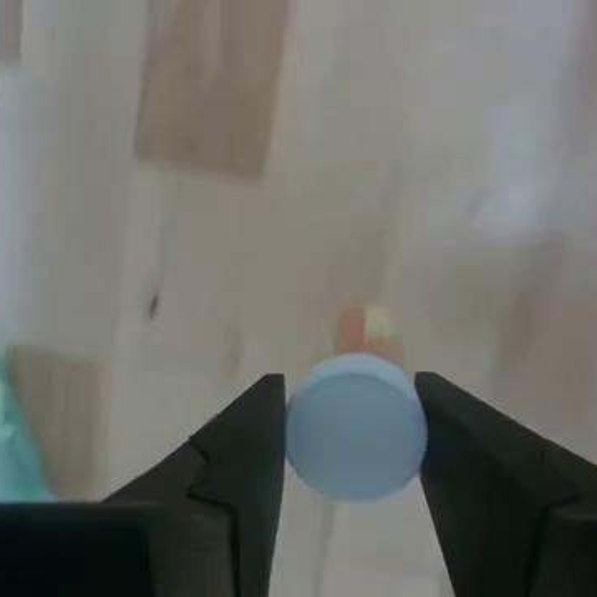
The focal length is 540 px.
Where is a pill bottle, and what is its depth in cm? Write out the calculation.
Location: (350, 430)
Endpoints: (356, 354), (356, 499)
Span in pixels = 499 - 354 = 145 px
Real span: about 2.6 cm
Depth = focal length * real span / span in pixels = 540 * 2.6 / 145 = 9.7 cm
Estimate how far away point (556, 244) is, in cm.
17.7
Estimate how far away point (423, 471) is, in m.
0.097
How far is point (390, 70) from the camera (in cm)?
17.4
